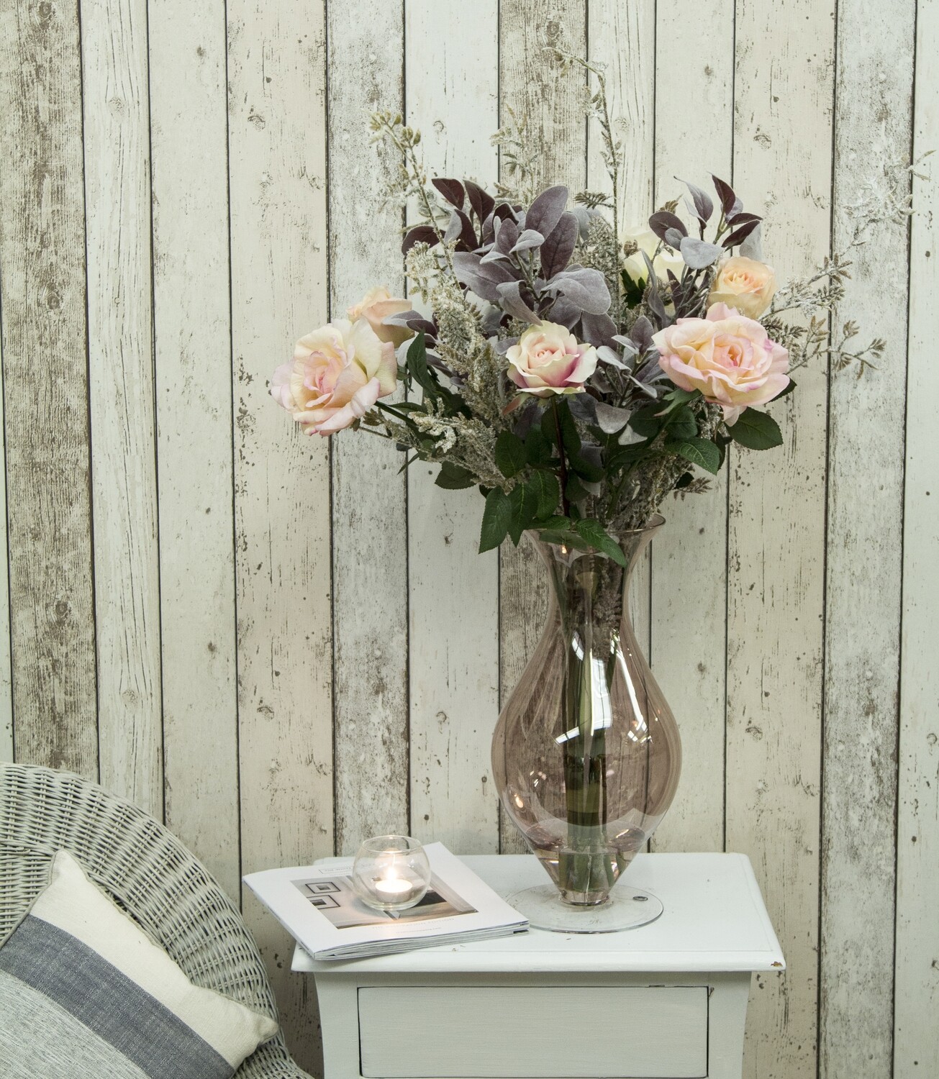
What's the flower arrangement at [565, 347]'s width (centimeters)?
Around 53.5 cm, I'd say.

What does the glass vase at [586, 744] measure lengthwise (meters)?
That's around 0.349 m.

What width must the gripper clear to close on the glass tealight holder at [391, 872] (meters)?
About 0.073 m.

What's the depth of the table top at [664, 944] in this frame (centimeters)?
146.5 cm.

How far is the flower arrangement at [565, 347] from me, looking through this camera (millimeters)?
It's 1349 mm away.

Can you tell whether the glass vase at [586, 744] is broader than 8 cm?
yes

